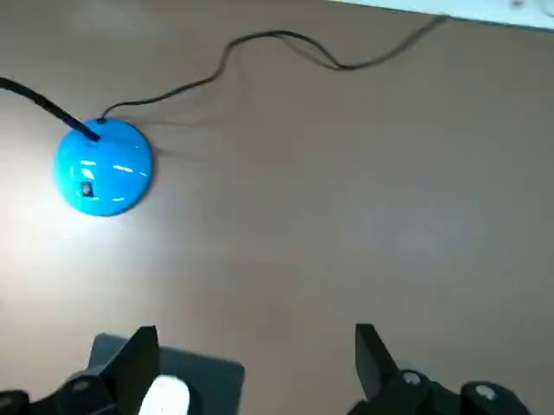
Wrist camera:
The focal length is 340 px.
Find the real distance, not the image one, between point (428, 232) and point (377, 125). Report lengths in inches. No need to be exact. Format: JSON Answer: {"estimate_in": 6}
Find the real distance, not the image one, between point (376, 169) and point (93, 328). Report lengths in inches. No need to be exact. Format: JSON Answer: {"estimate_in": 18}
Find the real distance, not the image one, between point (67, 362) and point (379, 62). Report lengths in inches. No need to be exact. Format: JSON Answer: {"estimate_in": 24}
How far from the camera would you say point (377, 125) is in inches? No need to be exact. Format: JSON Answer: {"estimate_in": 19}
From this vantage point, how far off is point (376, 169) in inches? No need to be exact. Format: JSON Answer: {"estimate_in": 18}
